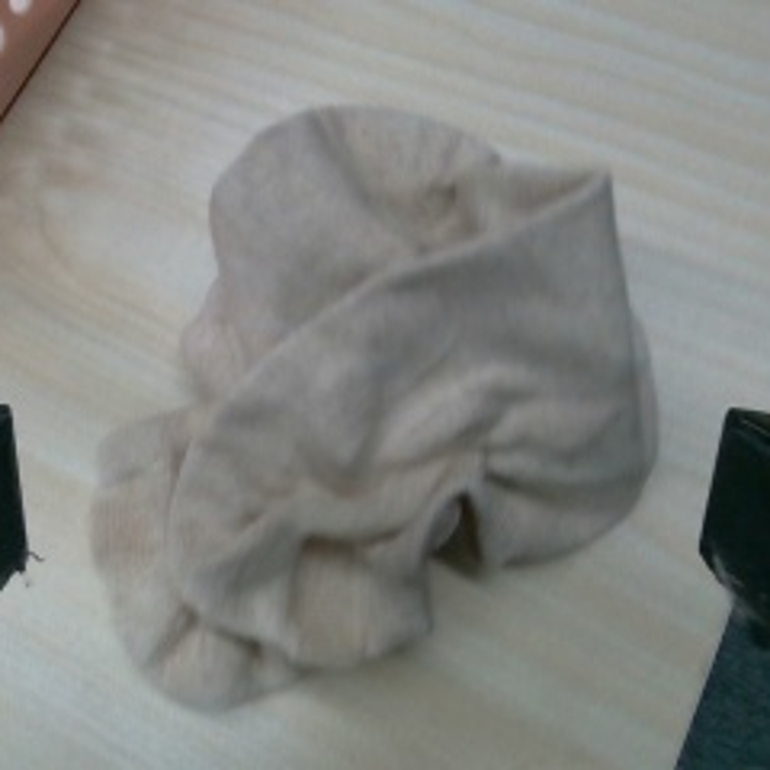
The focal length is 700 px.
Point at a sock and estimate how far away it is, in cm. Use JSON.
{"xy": [389, 399], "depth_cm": 16.2}
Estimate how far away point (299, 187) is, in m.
0.177
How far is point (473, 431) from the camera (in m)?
0.161
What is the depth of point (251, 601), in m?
0.165
